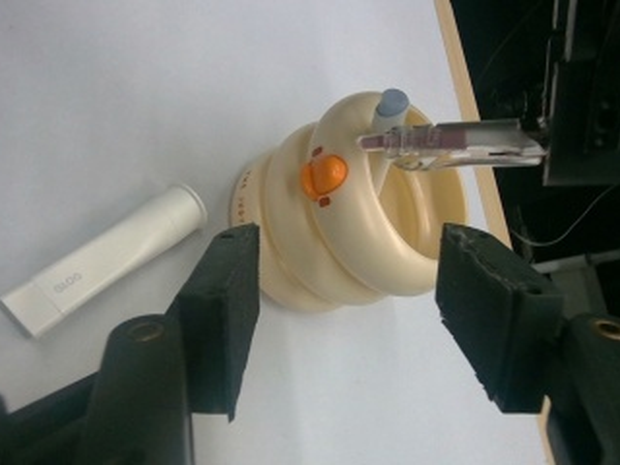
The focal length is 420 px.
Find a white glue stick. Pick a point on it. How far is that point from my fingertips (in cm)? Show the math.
Where the fingertips would meet: pixel (344, 256), depth: about 11.2 cm
White glue stick: pixel (45, 299), depth: about 15.5 cm
Forward = object depth - fingertip depth = 15.5 - 11.2 = 4.3 cm
Right of the fingertips: about -10.7 cm
Down from the fingertips: about 1.9 cm
Straight-line distance = sqrt(forward^2 + right^2 + down^2) = sqrt(4.3^2 + (-10.7)^2 + 1.9^2) = 11.7 cm
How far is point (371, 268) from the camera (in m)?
0.178
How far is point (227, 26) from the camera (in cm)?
28.2
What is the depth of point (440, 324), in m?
0.344
